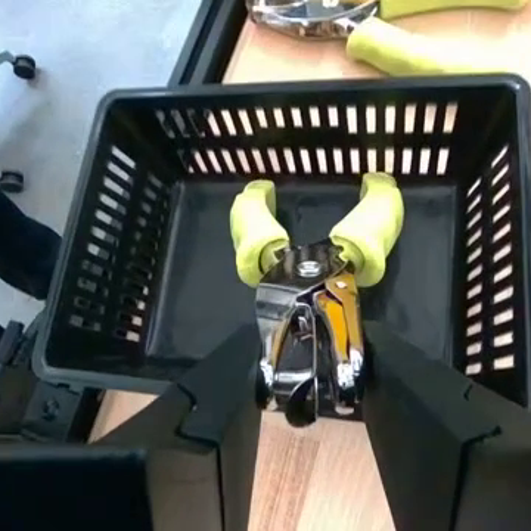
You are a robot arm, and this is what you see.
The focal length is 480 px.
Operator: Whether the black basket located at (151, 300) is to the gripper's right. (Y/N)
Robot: N
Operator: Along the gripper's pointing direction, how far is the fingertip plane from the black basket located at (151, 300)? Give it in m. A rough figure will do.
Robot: 0.09
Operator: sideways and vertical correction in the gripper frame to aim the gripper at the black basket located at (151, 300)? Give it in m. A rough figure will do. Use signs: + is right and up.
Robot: (-0.06, -0.03)
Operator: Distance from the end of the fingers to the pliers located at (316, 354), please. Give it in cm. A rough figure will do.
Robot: 2
